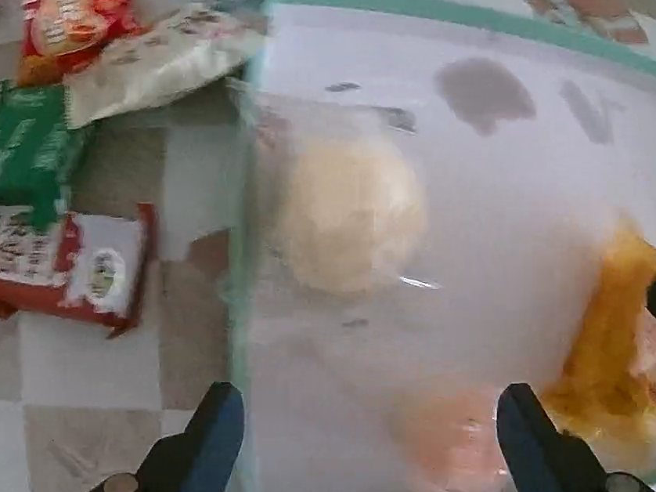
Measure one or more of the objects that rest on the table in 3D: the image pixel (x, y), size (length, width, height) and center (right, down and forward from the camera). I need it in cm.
1. white snack package: [192, 47], [7.8, 4.5, 4.0], [-7.1, -7.1, 18.6] cm

